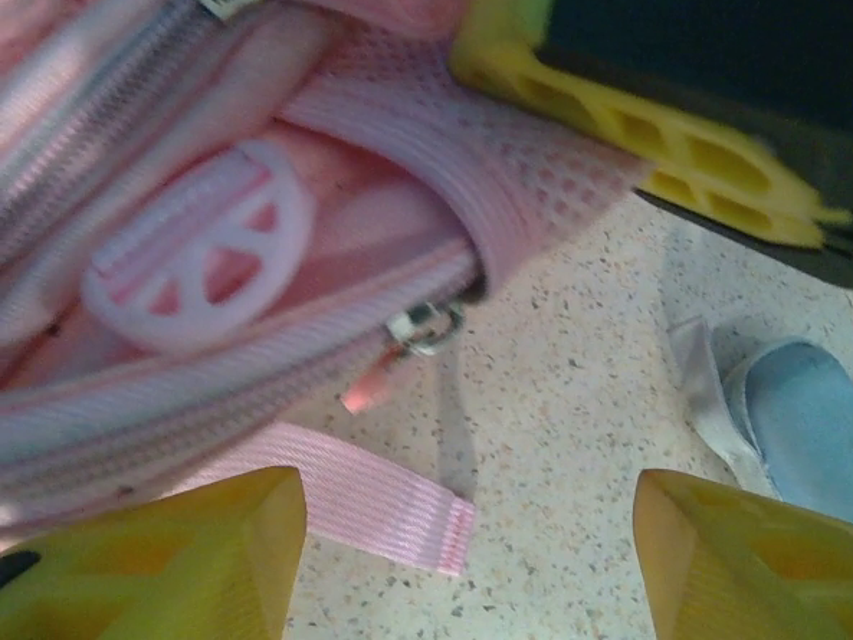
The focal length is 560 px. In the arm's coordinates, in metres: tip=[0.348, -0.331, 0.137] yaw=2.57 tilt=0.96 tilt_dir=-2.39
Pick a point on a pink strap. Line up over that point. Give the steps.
Pink strap: pixel (389, 504)
Going straight down, the gripper lands at: (358, 529)
Offset right in the image ≈ 0.010 m
Offset up in the image ≈ 0.009 m
Image right, in the arm's axes = (cos(yaw), sin(yaw)) = (cos(2.57), sin(2.57)) = (-0.841, 0.541)
Image up, in the arm's axes = (-sin(yaw), cos(yaw)) = (-0.541, -0.841)
Move = offset right × image right + offset up × image up = 0.010 × (-0.841, 0.541) + 0.009 × (-0.541, -0.841) = (-0.013, -0.002) m
New position = tip + move = (0.348, -0.331) + (-0.013, -0.002) = (0.335, -0.333) m
Length of the move = √((-0.013)² + (-0.002)²) = 0.013 m
Lined up to begin with (within 0.02 m)? 0.013 < 0.02, so yes
